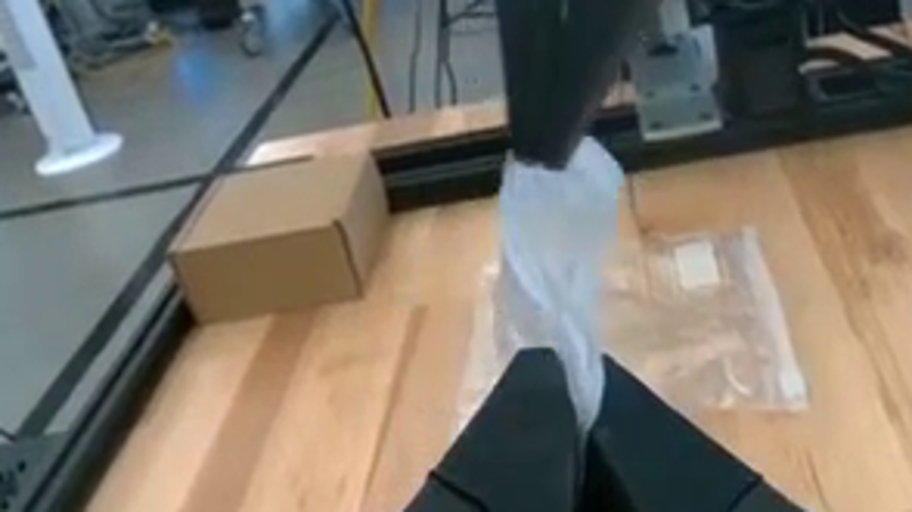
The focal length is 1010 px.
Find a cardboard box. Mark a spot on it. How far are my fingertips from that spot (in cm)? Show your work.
Where the fingertips would meet: pixel (569, 408), depth ≈ 11.0 cm
Cardboard box: pixel (277, 243), depth ≈ 57.2 cm
Ahead = object depth − fingertip depth = 57.2 − 11.0 = 46.2 cm
Right of the fingertips ≈ -12.3 cm
Down from the fingertips ≈ -1.3 cm
Distance = √(ahead² + right² + down²) = √(46.2² + (-12.3)² + (-1.3)²) = 47.8 cm
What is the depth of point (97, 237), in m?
2.720
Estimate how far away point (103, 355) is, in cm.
213.4
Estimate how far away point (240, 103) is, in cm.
349.8
